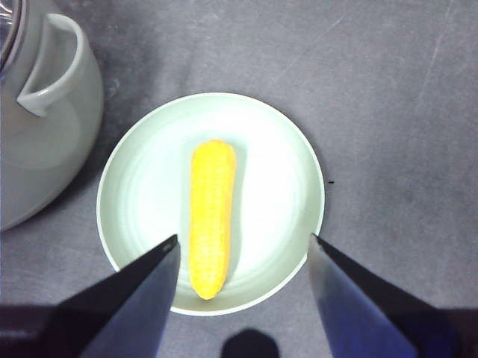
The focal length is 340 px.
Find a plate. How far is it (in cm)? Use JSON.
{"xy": [142, 141], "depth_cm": 32.0}
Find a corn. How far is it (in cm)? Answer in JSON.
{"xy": [210, 217], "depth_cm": 27.3}
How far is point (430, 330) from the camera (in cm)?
6.2
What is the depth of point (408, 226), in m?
0.301
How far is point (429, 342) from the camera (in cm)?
6.3
